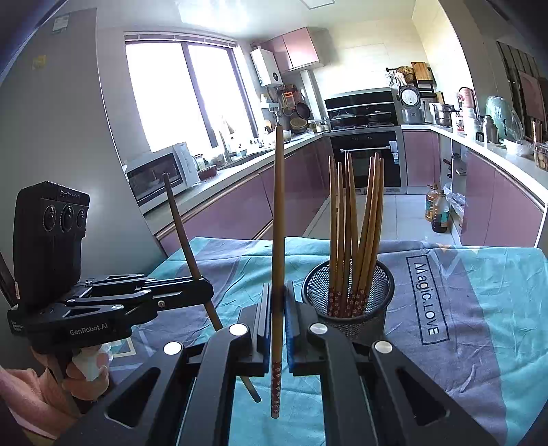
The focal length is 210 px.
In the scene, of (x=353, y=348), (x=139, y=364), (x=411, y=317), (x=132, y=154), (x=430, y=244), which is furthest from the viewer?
(x=132, y=154)

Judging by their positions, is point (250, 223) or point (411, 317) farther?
point (250, 223)

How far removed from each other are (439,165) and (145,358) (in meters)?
2.287

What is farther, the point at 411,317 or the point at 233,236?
the point at 233,236

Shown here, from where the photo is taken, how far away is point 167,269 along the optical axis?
0.482m

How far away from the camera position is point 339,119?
203.4 centimetres

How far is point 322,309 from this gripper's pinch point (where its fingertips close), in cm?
10.7

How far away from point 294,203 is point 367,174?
1104 mm

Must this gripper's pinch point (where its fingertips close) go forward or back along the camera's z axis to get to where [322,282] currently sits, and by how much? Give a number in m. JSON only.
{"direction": "forward", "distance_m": 0.090}

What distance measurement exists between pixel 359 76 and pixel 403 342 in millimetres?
2791

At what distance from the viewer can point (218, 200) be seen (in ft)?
2.965

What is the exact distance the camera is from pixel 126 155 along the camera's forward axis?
0.928 meters

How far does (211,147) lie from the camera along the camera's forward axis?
165.9cm

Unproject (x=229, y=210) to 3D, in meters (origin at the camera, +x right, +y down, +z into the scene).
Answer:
(-0.211, -0.128, 0.969)

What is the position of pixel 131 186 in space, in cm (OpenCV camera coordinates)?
(-61.2, -21.8, 73.1)

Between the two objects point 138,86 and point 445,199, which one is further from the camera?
point 445,199

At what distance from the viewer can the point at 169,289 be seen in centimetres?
12.8

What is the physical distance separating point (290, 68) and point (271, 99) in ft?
1.712

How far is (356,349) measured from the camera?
7.1 cm

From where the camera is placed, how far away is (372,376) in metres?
0.058

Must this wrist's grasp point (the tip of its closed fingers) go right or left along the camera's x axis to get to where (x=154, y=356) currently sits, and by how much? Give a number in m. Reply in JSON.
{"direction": "left", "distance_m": 0.044}

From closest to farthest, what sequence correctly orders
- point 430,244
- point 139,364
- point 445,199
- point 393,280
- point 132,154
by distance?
point 393,280 < point 139,364 < point 430,244 < point 132,154 < point 445,199

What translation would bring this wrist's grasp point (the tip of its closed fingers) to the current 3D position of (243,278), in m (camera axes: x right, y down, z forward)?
(-0.060, 0.038, 0.253)

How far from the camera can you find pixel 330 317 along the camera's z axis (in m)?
0.155

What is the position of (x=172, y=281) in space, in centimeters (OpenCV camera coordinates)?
(-7.5, 3.2, 13.9)

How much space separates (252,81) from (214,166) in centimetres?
149.5

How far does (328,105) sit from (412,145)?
1.148m
